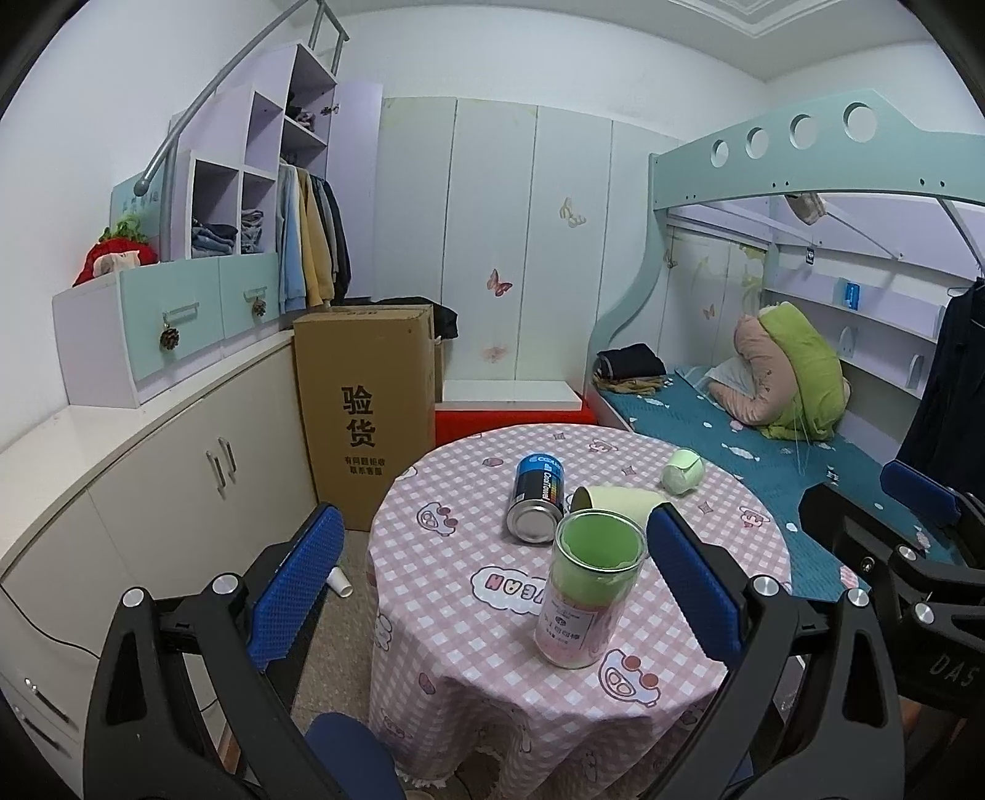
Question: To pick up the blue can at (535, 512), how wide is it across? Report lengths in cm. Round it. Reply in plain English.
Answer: The real width of the blue can at (535, 512) is roughly 6 centimetres.

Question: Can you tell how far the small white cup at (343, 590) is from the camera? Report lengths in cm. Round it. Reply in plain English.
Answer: The estimated depth of the small white cup at (343, 590) from the camera is 111 centimetres.

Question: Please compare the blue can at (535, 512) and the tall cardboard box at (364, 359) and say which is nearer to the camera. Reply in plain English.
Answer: Of the blue can at (535, 512) and the tall cardboard box at (364, 359), the shallower in depth is the blue can.

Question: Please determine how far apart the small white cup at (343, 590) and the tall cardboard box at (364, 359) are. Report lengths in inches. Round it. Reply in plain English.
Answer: The distance from the small white cup at (343, 590) to the tall cardboard box at (364, 359) is 31 inches.

